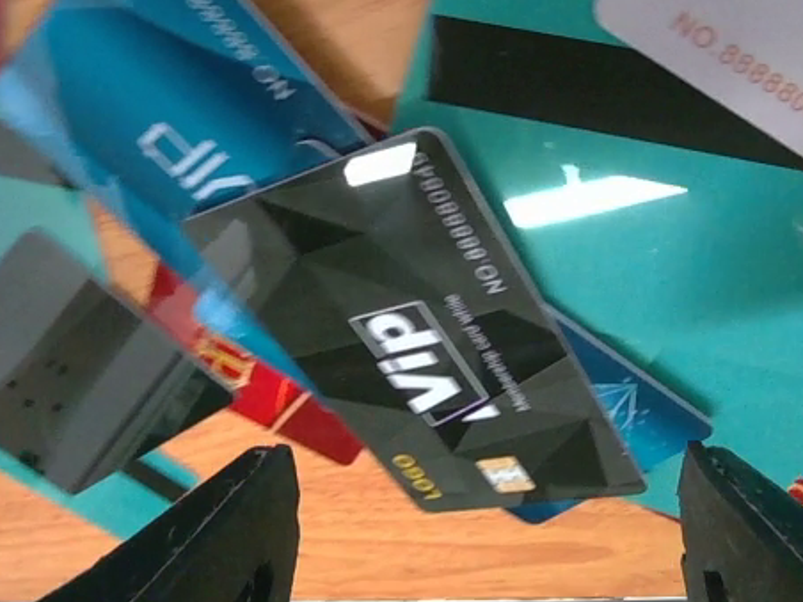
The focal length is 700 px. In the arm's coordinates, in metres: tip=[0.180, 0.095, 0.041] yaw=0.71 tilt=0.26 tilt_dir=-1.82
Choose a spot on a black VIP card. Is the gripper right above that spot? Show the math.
Black VIP card: at (375, 267)
Where the gripper would land: (524, 343)
Gap right in the picture ≈ -0.025 m
Gap up in the picture ≈ 0.012 m
Picture right, in the arm's axes = (cos(yaw), sin(yaw)) = (cos(0.71), sin(0.71)) = (0.758, 0.652)
Picture up, in the arm's axes = (-sin(yaw), cos(yaw)) = (-0.652, 0.758)
Move = gap right * picture right + gap up * picture up = -0.025 * (0.758, 0.652) + 0.012 * (-0.652, 0.758) = (-0.027, -0.007) m
Goal = tip + move = (0.180, 0.095) + (-0.027, -0.007) = (0.153, 0.088) m
Length of the move = sqrt((-0.027)^2 + (-0.007)^2) = 0.028 m
Lined up (within 0.02 m)? 0.028 >= 0.02, so no
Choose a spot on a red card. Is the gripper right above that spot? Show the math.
Red card: at (269, 396)
Where the gripper would land: (524, 343)
Gap right in the picture ≈ -0.056 m
Gap up in the picture ≈ -0.031 m
Picture right, in the arm's axes = (cos(yaw), sin(yaw)) = (cos(0.71), sin(0.71)) = (0.758, 0.652)
Picture up, in the arm's axes = (-sin(yaw), cos(yaw)) = (-0.652, 0.758)
Move = gap right * picture right + gap up * picture up = -0.056 * (0.758, 0.652) + (-0.031) * (-0.652, 0.758) = (-0.022, -0.060) m
Goal = tip + move = (0.180, 0.095) + (-0.022, -0.060) = (0.158, 0.035) m
Length of the move = sqrt((-0.022)^2 + (-0.060)^2) = 0.064 m
Lined up (within 0.02 m)? 0.064 >= 0.02, so no
